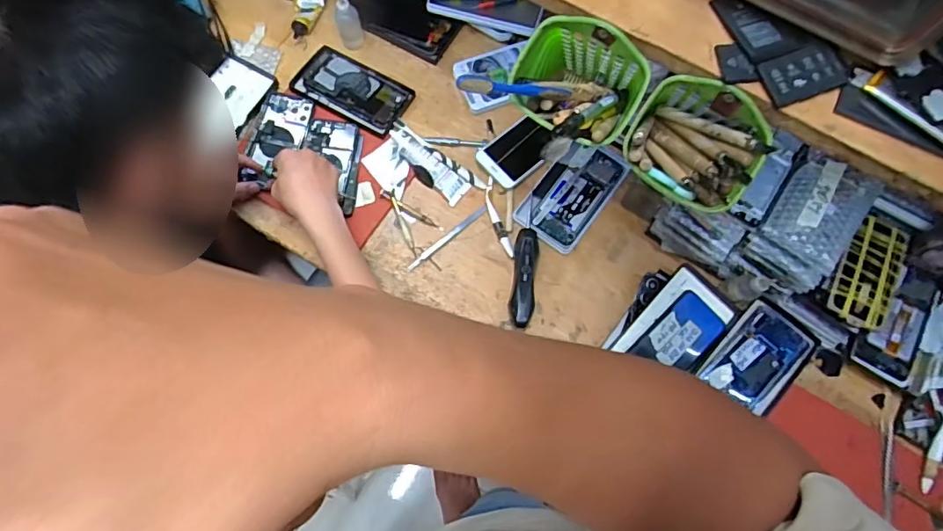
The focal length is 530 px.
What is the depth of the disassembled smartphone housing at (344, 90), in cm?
82.4
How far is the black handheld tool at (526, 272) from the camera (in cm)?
74.2
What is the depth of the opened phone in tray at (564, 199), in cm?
78.3
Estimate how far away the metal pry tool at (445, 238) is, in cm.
77.5
